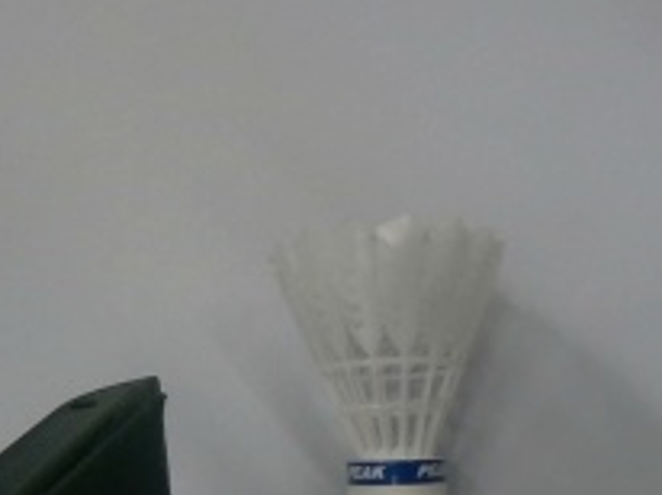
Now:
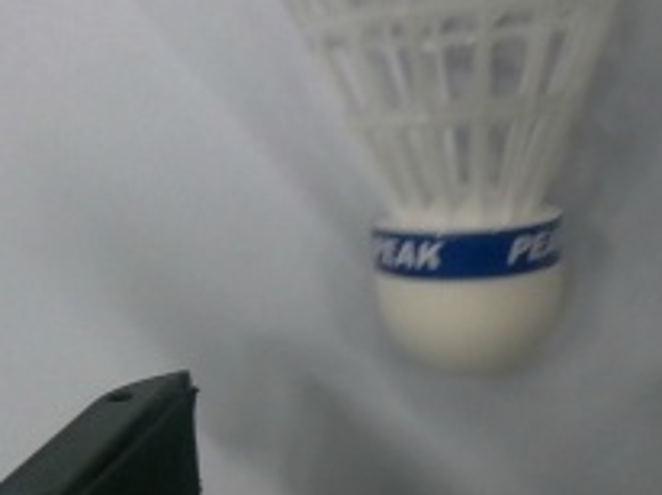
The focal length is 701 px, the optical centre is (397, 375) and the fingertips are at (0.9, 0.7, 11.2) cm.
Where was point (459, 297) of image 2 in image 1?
[393, 494]
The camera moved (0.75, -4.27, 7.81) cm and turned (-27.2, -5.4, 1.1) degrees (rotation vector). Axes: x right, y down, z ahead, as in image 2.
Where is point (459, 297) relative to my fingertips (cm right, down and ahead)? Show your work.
In image 1: (393, 494)
Lens distortion: small
Without the rotation = (393, 494) rotated by (27.2, 5.4, -1.1) degrees = (461, 152)
Parallax in y = 152 - 297 = -145 px
Pixels from centre = 152 - 375 = -223 px
Depth = (focal length × move down - pixels from centre × move ahead) / parallax = (701 × (-4.27) - (-223) × 7.81) / (-145) = (-2993.27 - (-1741.63)) / (-145) = -1251.64 / (-145) = 8.6 cm
Right of the camera = (x - centre x) × depth / focal length = (459 - 397) × 8.6 / 701 = 0.8 cm
Down from the camera = (y - centre y) × depth / focal length = (297 - 375) × 8.6 / 701 = -1.0 cm
From the fingertips = (right, down, depth) - fingertips = (0.8, -1.0, 8.6) - (0.9, 0.7, 11.2) = (-0.1, -1.7, -2.6) cm
Between the fingers? no
